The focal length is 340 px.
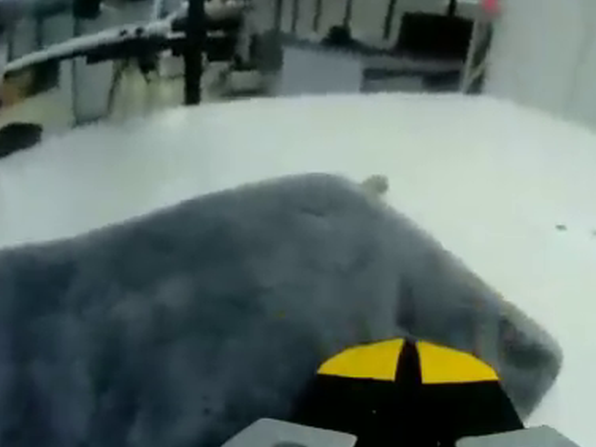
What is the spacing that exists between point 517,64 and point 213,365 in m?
2.55

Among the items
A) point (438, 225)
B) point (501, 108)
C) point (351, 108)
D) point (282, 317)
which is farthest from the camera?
point (501, 108)

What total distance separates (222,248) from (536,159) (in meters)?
0.41

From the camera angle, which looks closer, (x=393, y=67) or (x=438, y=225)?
(x=438, y=225)

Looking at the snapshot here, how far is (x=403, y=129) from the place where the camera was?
0.43 meters

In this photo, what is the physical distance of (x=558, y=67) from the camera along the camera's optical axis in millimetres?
1553

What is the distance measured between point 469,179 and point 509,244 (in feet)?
0.37

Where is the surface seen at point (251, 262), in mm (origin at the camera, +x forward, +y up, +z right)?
(132, -15, -19)

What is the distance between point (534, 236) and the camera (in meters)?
0.20

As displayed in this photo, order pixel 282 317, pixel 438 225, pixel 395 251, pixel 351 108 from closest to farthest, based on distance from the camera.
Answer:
pixel 282 317, pixel 395 251, pixel 438 225, pixel 351 108

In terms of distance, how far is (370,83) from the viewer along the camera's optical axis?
1.91 m

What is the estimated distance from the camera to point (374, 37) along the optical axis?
3.71 m

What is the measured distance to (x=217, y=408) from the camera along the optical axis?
93mm

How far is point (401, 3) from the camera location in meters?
3.24

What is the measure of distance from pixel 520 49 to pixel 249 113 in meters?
2.26

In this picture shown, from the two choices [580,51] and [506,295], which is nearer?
[506,295]

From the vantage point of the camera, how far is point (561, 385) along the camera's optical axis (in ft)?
0.33

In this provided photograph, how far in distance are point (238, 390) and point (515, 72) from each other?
8.349ft

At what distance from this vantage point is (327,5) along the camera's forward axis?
4237 millimetres

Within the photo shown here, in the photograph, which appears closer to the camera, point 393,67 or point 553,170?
point 553,170

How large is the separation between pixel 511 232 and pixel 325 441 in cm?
21.8

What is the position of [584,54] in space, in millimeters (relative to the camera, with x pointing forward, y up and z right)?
(1386, 1109, 1796)

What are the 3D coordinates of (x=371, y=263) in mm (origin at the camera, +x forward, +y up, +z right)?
(134, -17, 30)
